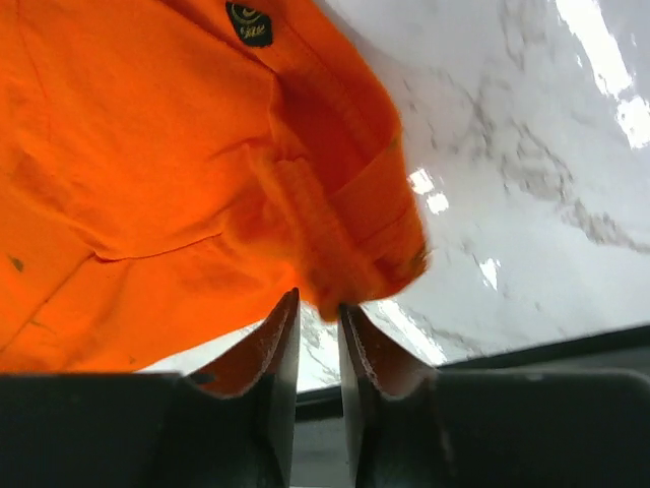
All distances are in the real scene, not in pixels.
Distance (the point at x=58, y=230, the point at x=450, y=155) = 0.253 m.
estimated 3D distance, the point at x=337, y=358 to the point at x=328, y=377 = 0.029 m.
deeper of the point at x=597, y=389 and the point at x=499, y=366 = The point at x=499, y=366.
